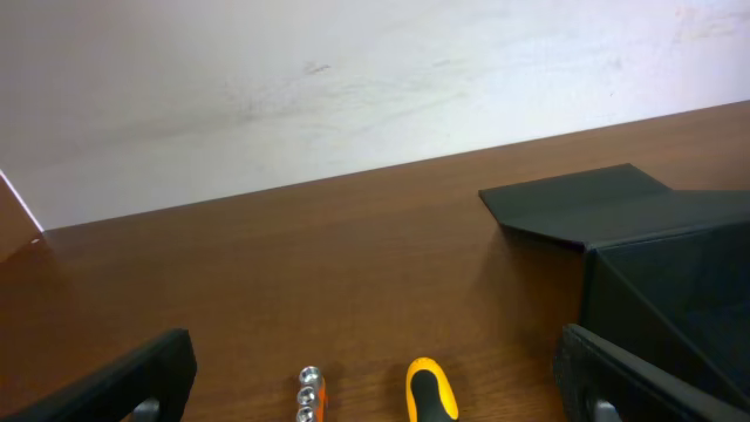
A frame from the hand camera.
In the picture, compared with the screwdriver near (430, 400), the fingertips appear higher.
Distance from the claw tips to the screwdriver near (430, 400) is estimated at 16.1 cm.
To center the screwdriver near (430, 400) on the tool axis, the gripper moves 3.4 cm right and 13.2 cm down.
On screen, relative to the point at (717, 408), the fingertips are higher.
